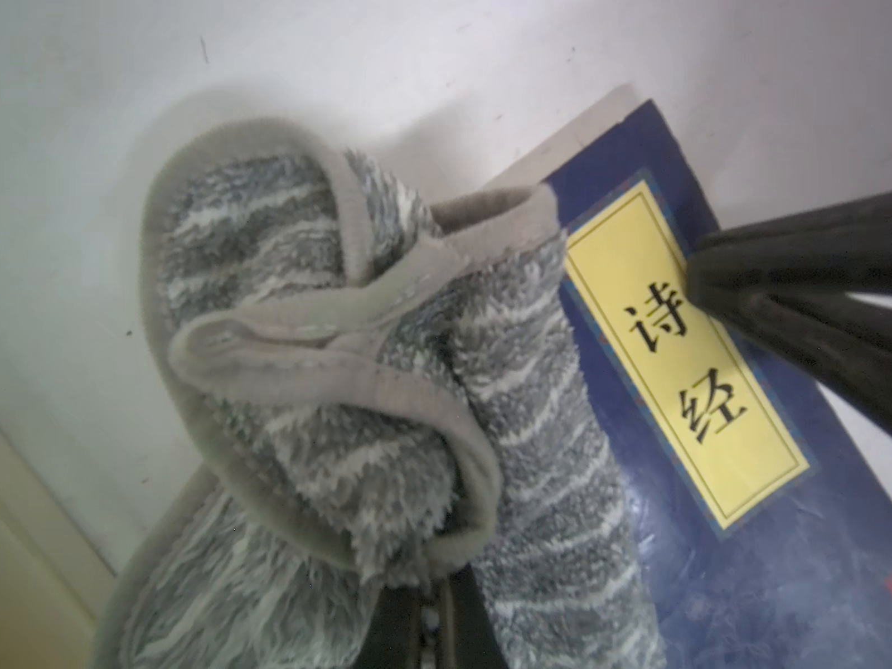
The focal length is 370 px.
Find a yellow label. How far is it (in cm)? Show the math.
Pixel: (684, 377)
Opposite edges: (595, 208), (762, 501)
Apparent size = sqrt((762 - 595)**2 + (501 - 208)**2) = 337 px
Actual size ~ 9.7 cm
Depth = focal length * actual size / apparent size = 370 * 9.7 / 337 = 10.6 cm
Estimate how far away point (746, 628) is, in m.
0.112
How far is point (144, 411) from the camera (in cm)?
9.4
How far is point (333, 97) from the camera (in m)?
0.090
